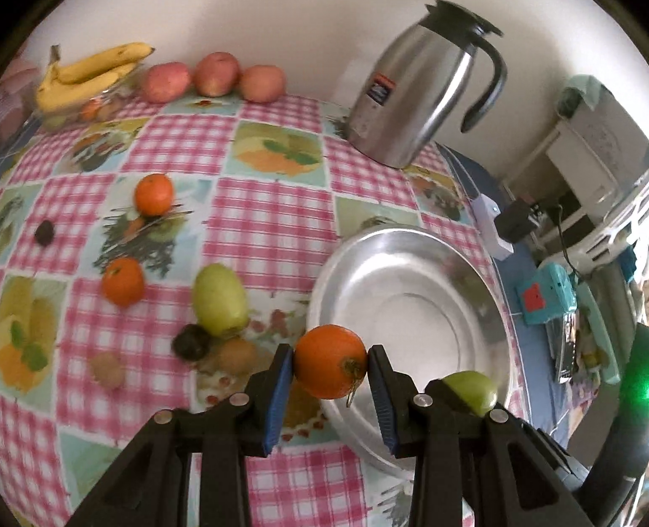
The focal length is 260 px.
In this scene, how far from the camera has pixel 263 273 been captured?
210 millimetres

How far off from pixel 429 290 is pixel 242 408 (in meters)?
0.238

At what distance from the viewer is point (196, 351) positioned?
0.146 m

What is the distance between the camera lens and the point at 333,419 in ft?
0.457

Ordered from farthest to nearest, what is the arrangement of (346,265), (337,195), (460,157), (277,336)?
(460,157) > (337,195) > (346,265) > (277,336)

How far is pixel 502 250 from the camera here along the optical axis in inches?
13.26

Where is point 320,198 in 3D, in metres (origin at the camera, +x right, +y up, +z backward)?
(-0.004, 0.070, -0.274)

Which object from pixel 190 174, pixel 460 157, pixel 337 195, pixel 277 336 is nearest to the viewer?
pixel 277 336

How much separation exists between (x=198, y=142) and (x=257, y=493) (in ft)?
1.139

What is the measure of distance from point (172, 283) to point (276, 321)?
0.090 meters

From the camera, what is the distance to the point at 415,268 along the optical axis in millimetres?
266

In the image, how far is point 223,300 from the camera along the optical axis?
0.154m

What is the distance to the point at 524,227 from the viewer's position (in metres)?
0.300

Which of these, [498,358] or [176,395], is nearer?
[176,395]

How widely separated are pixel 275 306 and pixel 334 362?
0.337 ft

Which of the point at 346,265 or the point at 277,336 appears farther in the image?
the point at 346,265

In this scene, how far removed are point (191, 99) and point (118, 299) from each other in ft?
1.099

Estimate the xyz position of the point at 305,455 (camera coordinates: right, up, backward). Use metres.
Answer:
(-0.014, -0.137, -0.148)

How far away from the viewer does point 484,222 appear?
1.202ft

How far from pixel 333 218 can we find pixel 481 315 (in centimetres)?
20.2

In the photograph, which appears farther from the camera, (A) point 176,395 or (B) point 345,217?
(B) point 345,217

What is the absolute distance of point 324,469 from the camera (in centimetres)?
14.5

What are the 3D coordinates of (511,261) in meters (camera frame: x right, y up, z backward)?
(0.332, 0.011, -0.374)
